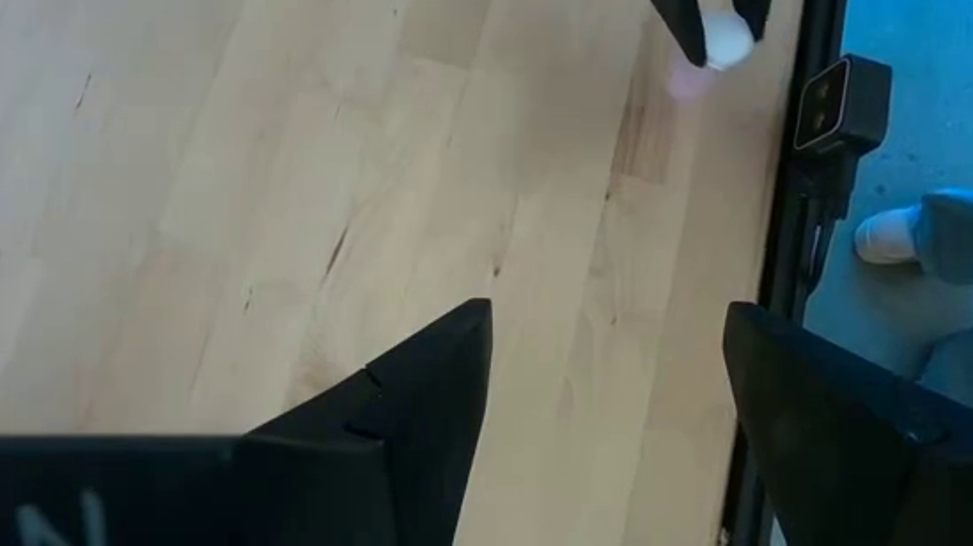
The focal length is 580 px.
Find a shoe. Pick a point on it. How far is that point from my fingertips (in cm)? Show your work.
Where the fingertips would meet: at (611, 332), depth ≈ 11.0 cm
Shoe: at (885, 241), depth ≈ 116.3 cm
Forward = object depth - fingertip depth = 116.3 - 11.0 = 105.3 cm
Right of the fingertips ≈ 65.8 cm
Down from the fingertips ≈ 0.1 cm
Total distance = √(forward² + right² + down²) = √(105.3² + 65.8² + 0.1²) = 124.2 cm
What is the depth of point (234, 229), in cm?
31.4
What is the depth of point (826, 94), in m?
0.31
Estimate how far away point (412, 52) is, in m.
0.34
